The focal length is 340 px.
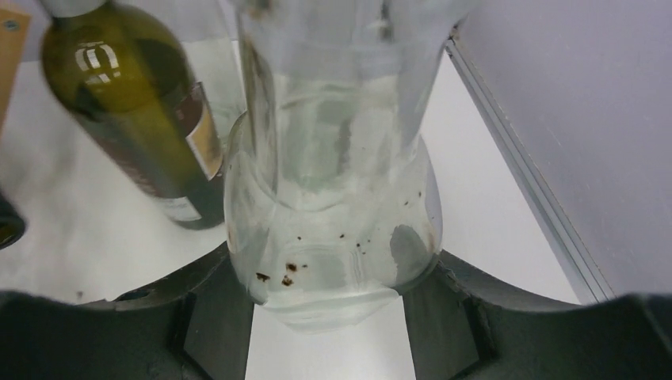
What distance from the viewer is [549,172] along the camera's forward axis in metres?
0.432

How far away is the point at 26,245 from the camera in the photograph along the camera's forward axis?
322 millimetres

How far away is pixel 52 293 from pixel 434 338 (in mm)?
355

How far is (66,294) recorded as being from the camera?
0.304 metres

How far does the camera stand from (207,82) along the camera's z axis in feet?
0.950

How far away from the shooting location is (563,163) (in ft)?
1.347

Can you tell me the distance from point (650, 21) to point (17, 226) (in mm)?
486

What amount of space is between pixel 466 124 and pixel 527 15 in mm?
147

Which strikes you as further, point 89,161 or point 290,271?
point 89,161

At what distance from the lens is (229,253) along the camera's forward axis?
10.3 centimetres

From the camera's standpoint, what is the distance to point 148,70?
0.175m

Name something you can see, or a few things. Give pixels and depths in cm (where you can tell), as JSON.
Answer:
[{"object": "green wine bottle", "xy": [135, 119], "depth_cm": 18.4}, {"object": "clear glass bottle", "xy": [333, 238]}]

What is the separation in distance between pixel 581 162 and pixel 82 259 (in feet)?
1.749

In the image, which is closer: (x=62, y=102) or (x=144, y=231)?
(x=62, y=102)

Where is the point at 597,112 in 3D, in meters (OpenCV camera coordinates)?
(0.276, -0.083, 0.355)

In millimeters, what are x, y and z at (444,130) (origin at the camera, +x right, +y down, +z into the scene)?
(135, -75, 420)

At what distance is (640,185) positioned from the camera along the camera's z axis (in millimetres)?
333

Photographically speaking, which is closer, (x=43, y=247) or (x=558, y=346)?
(x=558, y=346)
